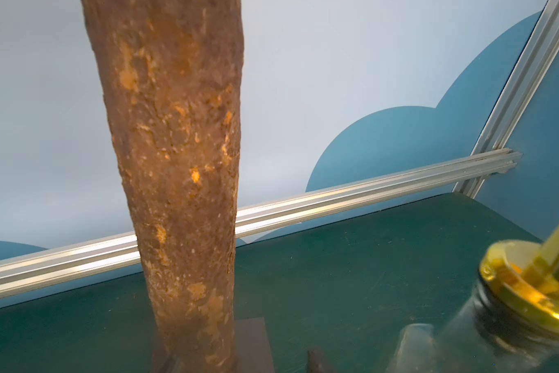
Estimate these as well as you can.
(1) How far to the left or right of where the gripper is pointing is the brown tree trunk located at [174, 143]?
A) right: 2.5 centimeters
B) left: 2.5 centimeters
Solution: B
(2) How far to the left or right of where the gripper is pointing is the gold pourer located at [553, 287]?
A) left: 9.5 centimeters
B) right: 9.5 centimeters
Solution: B
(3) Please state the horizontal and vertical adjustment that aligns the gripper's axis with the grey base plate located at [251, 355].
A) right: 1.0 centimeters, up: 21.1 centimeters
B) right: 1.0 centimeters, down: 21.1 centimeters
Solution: B
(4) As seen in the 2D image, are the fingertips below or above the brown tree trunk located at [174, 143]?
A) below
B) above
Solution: A
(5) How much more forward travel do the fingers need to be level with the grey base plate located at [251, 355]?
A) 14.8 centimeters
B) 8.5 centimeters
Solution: A
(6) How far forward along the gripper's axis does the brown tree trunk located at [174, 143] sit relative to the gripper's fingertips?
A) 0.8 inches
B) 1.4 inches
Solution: B
